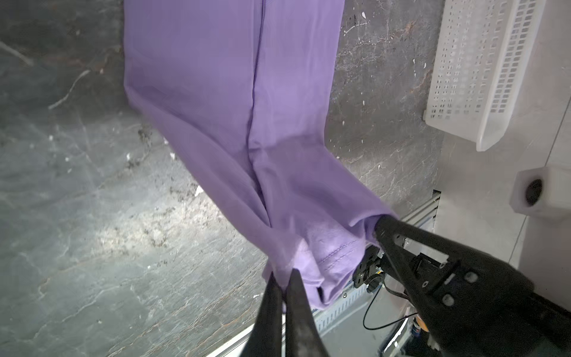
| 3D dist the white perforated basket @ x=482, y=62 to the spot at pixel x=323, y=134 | 30 centimetres |
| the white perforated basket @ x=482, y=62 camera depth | 32 centimetres |
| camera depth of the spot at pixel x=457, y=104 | 37 centimetres |
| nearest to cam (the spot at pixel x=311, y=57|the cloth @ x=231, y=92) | the cloth @ x=231, y=92 |
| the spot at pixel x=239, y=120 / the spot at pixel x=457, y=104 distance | 40 centimetres |
